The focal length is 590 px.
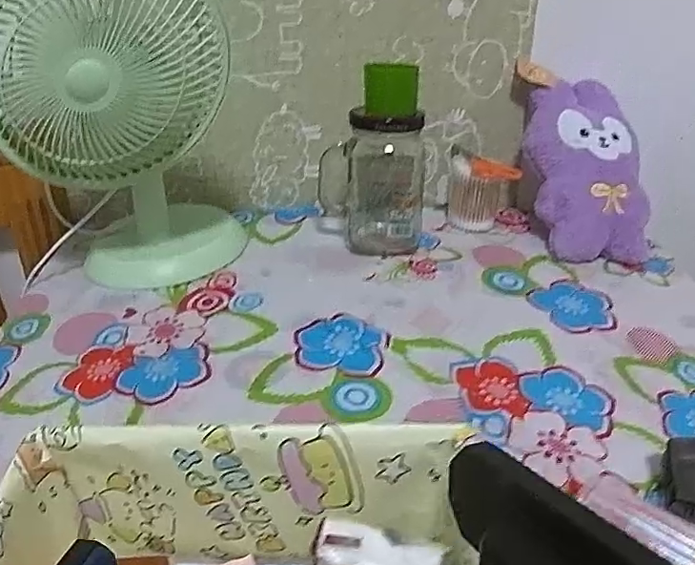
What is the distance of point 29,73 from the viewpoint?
0.393m

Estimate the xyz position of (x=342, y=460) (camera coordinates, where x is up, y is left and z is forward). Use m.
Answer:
(-0.073, 0.002, 0.233)

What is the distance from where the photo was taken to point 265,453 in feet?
0.761

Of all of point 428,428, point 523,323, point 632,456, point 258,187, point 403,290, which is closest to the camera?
point 428,428

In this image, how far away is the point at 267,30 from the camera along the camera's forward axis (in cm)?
61.4

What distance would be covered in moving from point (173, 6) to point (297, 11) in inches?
9.39

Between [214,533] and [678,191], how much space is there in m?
0.749

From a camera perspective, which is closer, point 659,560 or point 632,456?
point 659,560

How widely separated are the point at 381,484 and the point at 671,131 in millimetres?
678

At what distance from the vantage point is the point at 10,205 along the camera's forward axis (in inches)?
24.92

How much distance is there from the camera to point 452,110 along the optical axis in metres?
0.670

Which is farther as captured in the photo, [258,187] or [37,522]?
[258,187]

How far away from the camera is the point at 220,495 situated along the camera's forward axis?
23.8 centimetres

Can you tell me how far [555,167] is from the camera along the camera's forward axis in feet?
1.961

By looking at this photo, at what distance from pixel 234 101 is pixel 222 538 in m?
0.523

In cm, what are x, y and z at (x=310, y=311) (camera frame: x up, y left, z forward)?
(-2.5, 3.2, 50.0)

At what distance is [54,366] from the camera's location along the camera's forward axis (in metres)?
0.436

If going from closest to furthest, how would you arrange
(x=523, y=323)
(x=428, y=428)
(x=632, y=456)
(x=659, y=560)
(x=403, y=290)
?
(x=659, y=560) < (x=428, y=428) < (x=632, y=456) < (x=523, y=323) < (x=403, y=290)

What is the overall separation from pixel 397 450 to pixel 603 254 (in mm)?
463

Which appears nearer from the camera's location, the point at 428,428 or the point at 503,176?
the point at 428,428

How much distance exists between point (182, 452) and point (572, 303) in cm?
40.4

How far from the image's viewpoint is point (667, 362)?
0.438 meters

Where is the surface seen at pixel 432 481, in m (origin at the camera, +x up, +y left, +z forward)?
(-0.084, -0.037, 0.239)
